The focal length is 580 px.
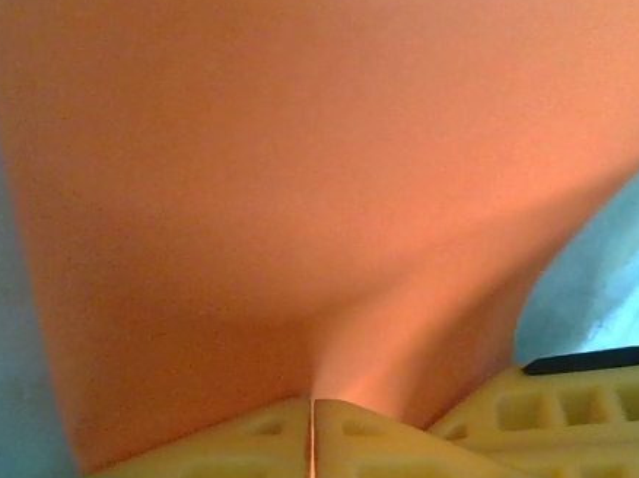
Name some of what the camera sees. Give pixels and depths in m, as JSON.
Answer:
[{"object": "paper", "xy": [331, 126], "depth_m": 0.082}]

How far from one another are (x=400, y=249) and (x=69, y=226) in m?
0.058

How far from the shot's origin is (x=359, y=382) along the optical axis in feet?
0.348

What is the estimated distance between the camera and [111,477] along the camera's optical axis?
2.64 inches

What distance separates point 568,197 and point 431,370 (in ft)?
0.191

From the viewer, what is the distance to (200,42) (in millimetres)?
65

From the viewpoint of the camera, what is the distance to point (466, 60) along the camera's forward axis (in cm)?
9.8

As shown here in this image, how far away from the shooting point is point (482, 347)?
13.6 cm

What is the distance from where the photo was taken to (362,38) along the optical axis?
0.080 metres

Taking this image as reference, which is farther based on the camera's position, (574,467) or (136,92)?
(574,467)

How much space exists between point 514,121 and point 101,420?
92mm

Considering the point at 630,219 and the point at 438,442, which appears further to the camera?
the point at 630,219

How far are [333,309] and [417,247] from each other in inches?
0.85

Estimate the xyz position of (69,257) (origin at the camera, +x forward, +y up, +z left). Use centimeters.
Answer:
(6.3, -0.2, 2.8)

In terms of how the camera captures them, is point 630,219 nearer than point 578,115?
No

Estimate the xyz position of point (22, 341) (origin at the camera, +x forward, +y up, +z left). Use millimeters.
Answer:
(63, -11, 33)

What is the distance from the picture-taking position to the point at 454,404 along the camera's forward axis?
13.6 cm

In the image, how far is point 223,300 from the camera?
7.9 centimetres
